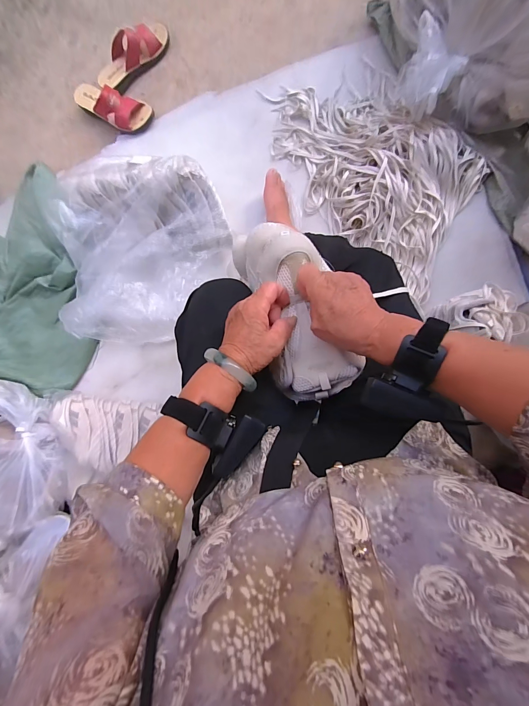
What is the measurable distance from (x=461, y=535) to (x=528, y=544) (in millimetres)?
35

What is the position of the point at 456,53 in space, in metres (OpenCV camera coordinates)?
(0.400, -0.623, 0.661)

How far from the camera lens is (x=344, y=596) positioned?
167 mm

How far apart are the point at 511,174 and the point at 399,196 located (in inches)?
11.95

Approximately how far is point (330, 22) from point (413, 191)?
530mm

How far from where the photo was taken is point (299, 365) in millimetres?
383

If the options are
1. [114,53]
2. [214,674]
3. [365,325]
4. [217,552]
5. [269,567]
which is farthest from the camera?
[114,53]

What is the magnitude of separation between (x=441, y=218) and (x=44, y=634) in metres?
0.92

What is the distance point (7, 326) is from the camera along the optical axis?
908 millimetres

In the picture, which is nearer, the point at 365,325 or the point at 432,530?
the point at 432,530

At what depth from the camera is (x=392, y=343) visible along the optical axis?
288 millimetres

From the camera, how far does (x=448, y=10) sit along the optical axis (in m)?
0.64

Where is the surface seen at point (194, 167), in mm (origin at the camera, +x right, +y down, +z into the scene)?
(-155, -409, 700)

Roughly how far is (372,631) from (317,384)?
245 millimetres

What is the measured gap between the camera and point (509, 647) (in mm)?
142

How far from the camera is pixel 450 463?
32.5 centimetres

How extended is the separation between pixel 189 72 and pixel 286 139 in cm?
34.9

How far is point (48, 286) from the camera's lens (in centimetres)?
85.5

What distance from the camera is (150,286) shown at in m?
0.70

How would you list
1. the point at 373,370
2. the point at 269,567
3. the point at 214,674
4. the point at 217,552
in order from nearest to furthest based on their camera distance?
the point at 214,674 → the point at 269,567 → the point at 217,552 → the point at 373,370

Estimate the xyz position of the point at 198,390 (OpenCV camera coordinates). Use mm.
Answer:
(-65, 36, 311)

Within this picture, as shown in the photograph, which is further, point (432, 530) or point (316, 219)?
point (316, 219)
